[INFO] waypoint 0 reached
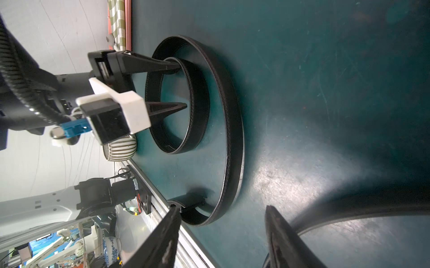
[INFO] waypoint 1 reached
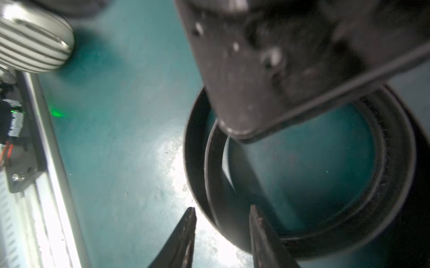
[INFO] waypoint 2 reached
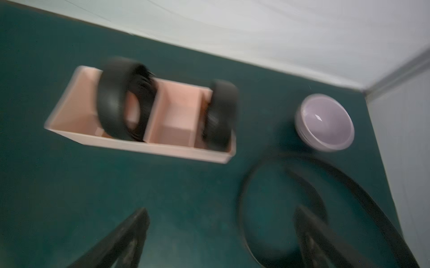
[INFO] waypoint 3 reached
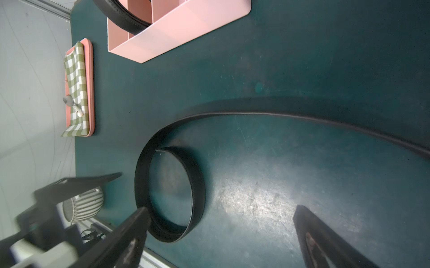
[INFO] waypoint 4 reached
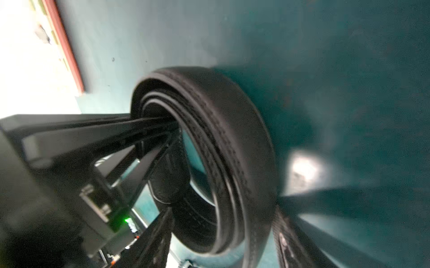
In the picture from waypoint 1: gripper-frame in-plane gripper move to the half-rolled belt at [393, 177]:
4.9in to the right / 0.5in up
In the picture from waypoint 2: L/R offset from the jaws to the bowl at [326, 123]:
10.6in to the right
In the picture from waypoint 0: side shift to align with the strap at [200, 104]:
1.0in to the left
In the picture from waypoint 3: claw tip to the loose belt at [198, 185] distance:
7.0in
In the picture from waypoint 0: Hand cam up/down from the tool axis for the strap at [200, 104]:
up
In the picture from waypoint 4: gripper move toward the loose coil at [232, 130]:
0.3in to the right / 2.3in up / 0.0in back
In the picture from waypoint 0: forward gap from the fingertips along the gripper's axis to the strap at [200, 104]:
6.3in
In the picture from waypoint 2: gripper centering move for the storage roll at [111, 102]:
5.5in to the left / 1.3in up
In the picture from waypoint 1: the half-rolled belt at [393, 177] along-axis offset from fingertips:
0.8in
